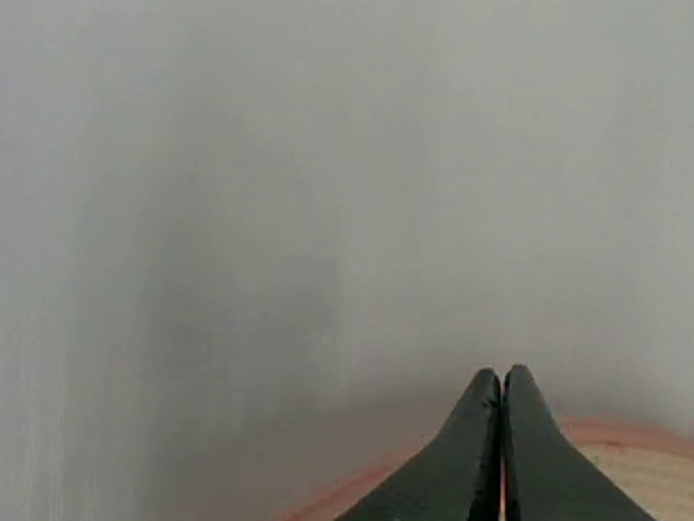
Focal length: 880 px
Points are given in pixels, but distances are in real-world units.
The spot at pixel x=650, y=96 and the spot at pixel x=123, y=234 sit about 144 millimetres from each other.
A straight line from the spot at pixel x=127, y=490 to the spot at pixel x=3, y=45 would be 90 millimetres long.
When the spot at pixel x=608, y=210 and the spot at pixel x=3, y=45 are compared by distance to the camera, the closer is the spot at pixel x=3, y=45.
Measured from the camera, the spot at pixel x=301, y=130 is 200 millimetres away.
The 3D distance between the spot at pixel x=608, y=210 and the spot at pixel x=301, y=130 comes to 84 millimetres.
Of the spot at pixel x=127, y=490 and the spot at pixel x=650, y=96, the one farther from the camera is the spot at pixel x=650, y=96.
